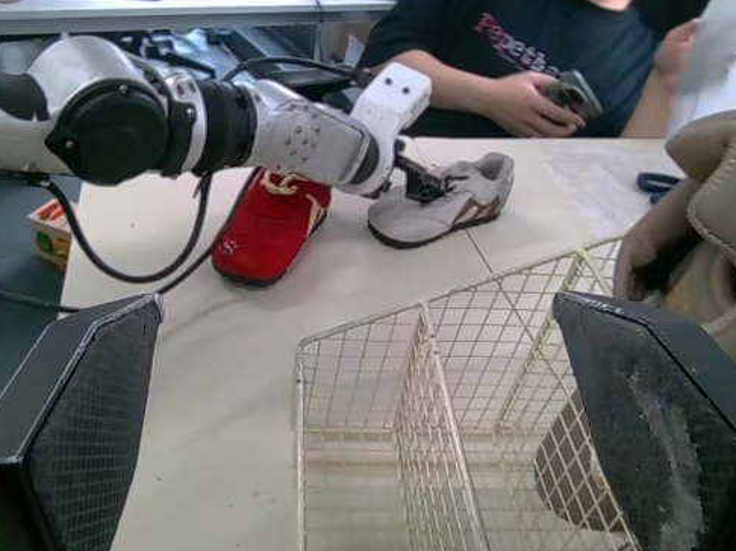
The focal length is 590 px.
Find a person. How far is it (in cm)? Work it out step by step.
Pixel: (550, 38)
Edge pixels: (371, 31), (692, 31)
Apparent size = 692 - 371 = 321 px
True size ≈ 48.2 cm
Depth = focal length × true size / apparent size = 590 × 48.2 / 321 = 88.6 cm
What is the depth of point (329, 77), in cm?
50.1
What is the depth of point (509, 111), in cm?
85.9
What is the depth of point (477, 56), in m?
0.94
